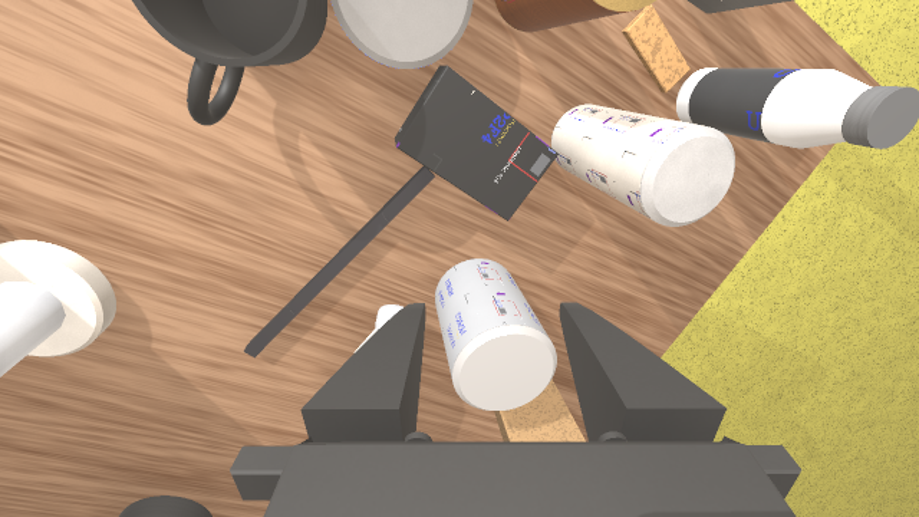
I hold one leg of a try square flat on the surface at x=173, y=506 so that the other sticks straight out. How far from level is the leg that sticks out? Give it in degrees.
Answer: 4 degrees
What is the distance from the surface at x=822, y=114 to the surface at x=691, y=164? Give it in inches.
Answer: 3.6 inches
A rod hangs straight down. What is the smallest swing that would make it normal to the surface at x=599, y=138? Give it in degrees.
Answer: 90 degrees
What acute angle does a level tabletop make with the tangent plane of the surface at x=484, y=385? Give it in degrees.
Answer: 0 degrees
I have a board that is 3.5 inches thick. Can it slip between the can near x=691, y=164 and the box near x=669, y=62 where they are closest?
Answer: nope
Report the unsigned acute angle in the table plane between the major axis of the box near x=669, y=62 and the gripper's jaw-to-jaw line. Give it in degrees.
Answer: 46 degrees
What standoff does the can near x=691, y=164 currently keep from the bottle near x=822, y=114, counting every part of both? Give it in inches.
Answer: 2.2 inches
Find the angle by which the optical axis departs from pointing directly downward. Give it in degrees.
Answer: 27 degrees
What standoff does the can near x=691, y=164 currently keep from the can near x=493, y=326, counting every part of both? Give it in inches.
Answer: 3.8 inches
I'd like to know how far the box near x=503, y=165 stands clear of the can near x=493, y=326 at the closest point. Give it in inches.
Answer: 1.9 inches
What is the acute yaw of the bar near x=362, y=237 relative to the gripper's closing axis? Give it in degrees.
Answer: 43 degrees
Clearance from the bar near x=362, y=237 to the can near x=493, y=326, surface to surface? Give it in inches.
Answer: 2.7 inches
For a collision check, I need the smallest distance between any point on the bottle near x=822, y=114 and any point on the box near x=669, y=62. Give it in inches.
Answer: 0.3 inches
